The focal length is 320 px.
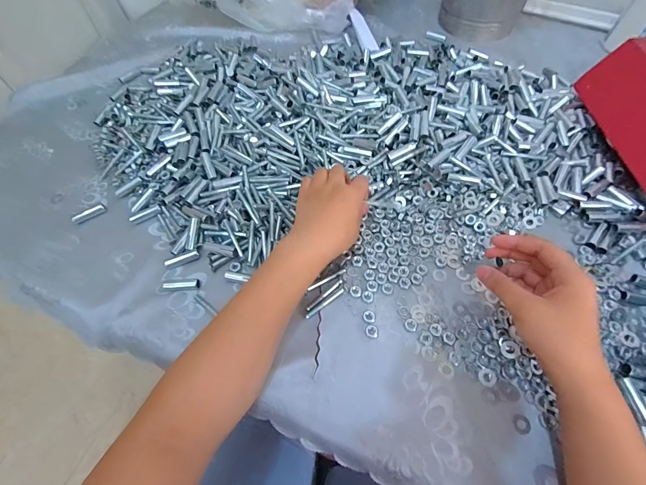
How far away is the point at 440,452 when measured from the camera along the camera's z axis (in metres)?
0.288

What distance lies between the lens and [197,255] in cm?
38.7

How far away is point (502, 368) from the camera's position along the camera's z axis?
0.322 metres

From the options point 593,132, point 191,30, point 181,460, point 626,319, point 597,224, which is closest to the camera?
point 181,460

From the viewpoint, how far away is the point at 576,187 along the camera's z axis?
0.424 metres

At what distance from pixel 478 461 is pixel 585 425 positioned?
0.091 meters

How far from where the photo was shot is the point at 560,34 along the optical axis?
634 millimetres

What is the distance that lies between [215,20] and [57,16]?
809 millimetres

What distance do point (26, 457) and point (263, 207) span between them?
4.114 ft

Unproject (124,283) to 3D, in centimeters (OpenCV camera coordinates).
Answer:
(-23.0, 4.8, 37.1)

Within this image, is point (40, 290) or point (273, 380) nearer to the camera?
point (273, 380)

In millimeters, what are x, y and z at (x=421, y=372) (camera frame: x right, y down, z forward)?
(98, 130, 323)

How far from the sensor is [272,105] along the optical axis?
1.572ft

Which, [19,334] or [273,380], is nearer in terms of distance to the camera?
[273,380]

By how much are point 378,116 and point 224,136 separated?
0.227 metres

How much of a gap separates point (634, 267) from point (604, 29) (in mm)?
527

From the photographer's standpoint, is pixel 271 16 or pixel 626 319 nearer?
pixel 626 319

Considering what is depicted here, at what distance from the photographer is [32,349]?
1.050m

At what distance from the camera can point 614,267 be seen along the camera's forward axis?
0.377m

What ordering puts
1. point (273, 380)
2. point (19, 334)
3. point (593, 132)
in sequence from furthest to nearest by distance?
point (19, 334), point (593, 132), point (273, 380)

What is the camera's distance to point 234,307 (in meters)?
0.302

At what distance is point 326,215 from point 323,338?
0.422 feet

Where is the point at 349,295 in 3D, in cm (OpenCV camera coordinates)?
(3.0, 5.9, 36.2)
